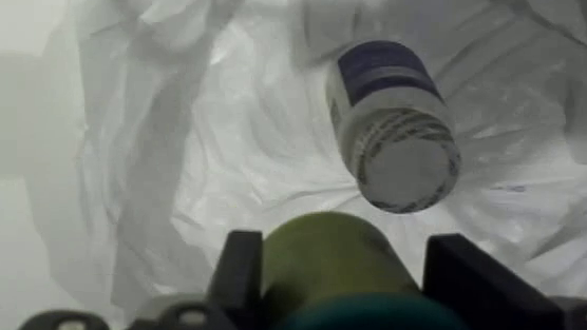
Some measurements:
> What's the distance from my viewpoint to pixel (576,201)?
411 millimeters.
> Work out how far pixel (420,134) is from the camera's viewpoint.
296 millimeters.
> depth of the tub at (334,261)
148 millimeters.
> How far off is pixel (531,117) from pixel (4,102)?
255 millimeters.
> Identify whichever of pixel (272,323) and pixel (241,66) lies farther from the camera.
Pixel (241,66).
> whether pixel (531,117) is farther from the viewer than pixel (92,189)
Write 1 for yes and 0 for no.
1
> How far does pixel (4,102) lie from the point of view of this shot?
364 millimeters.
